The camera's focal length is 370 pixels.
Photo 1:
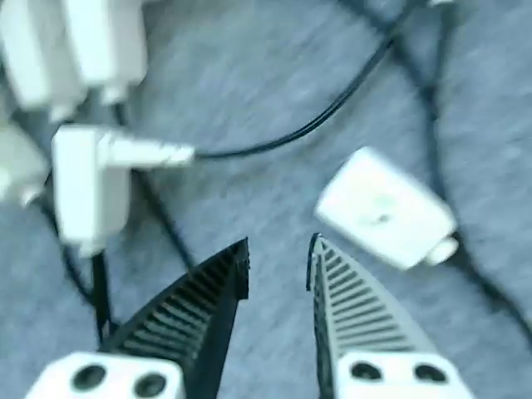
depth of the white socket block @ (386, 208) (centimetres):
16
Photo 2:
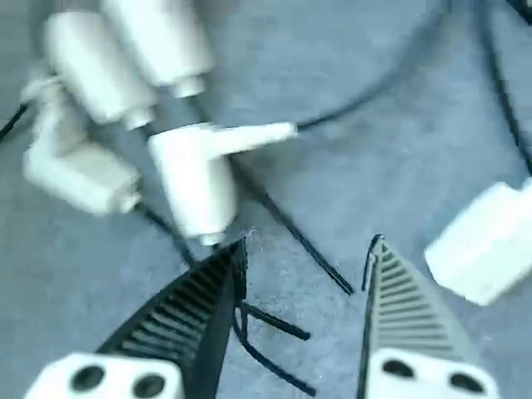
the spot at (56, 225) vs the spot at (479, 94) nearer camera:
spot at (479, 94)
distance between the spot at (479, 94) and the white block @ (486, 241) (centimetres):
6
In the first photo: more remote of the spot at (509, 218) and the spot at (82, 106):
spot at (82, 106)
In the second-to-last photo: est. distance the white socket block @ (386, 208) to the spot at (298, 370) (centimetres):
10
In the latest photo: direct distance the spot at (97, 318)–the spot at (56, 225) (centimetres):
7
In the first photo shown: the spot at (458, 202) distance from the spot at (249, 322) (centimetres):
12
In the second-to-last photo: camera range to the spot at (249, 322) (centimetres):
20
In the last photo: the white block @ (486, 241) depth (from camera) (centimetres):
16
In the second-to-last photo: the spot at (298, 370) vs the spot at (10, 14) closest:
spot at (10, 14)
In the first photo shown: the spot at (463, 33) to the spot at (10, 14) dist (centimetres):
20
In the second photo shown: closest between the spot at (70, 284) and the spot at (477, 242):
spot at (477, 242)
